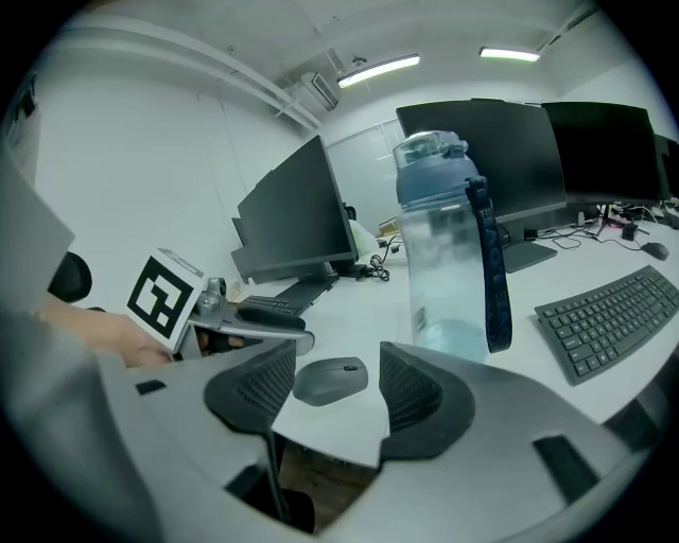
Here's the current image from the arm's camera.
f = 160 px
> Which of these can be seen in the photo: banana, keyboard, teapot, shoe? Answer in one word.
Keyboard
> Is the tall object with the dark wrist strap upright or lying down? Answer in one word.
Upright
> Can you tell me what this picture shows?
A fisheye view past two black gripper fingers shows a white office desk with a clear blue water bottle, a computer mouse, keyboards and several dark monitors.
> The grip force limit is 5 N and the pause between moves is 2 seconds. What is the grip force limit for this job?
The grip force limit is 5 N.
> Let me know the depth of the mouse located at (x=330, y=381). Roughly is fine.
about 0.19 m
